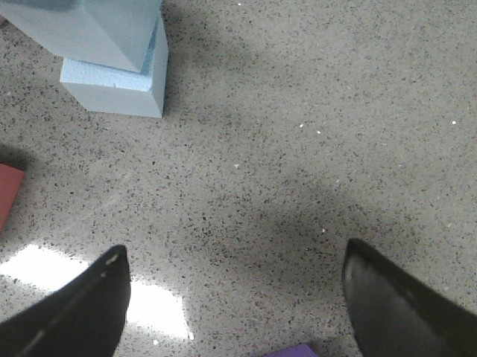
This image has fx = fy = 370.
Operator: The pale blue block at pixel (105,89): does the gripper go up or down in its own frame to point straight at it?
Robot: up
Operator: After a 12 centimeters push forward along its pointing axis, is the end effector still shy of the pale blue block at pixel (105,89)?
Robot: Yes.
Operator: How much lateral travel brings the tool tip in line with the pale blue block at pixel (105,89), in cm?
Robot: 9.1 left
